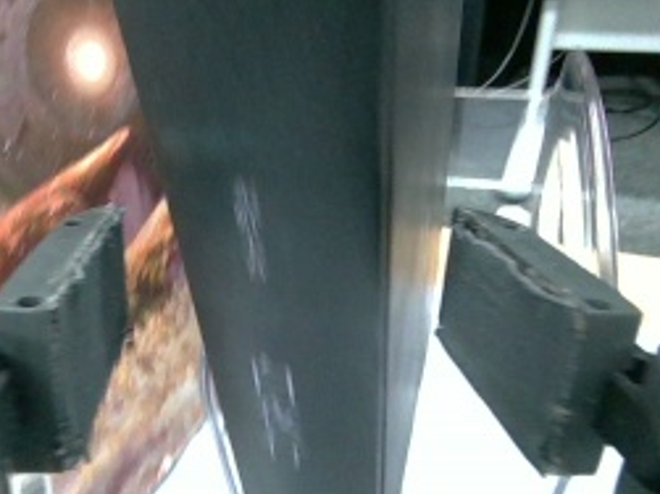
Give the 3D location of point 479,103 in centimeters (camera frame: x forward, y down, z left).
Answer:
(22.0, -5.3, -5.4)

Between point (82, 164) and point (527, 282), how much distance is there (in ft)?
0.488

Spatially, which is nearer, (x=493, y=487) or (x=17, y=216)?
(x=17, y=216)

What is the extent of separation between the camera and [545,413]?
8.3 centimetres

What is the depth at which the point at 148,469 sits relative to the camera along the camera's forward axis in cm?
22.8

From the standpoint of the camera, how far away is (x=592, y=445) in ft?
0.274

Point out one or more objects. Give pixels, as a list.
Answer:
- clear stand (582, 161)
- black book (301, 216)

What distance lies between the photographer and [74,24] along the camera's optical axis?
0.558 feet

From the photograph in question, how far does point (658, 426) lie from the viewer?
0.228 feet

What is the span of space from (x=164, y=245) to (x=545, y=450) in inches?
6.66

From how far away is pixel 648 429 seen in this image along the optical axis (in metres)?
0.073

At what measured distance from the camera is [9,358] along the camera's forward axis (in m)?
0.068

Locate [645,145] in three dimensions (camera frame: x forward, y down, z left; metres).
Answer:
(1.674, -0.275, -0.836)

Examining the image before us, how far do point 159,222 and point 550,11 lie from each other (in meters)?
1.551

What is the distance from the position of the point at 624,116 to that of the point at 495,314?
193.9 centimetres

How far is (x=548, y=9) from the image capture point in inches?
59.61

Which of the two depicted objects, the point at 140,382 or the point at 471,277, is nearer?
the point at 471,277
